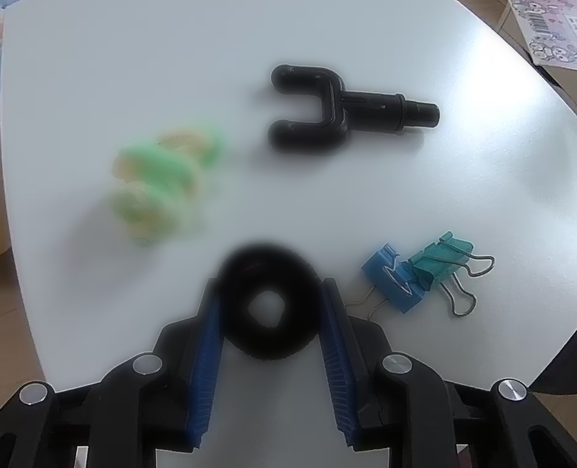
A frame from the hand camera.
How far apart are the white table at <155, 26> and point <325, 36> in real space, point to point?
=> Close to 106 millimetres.
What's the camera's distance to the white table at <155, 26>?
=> Roughly 201 millimetres from the viewpoint.
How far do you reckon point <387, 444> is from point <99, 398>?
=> I'd say 57 millimetres.
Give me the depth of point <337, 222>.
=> Approximately 157 millimetres.
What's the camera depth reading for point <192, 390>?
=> About 73 millimetres.
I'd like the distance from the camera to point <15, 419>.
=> It's roughly 53 millimetres from the lens.
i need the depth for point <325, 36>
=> It's 209 millimetres away.
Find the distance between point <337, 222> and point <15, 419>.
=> Best guess: 133 millimetres.
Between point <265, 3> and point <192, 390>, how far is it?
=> Approximately 236 millimetres.
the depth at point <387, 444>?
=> It's about 69 millimetres away.
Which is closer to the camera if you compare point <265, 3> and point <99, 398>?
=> Point <99, 398> sits closer.
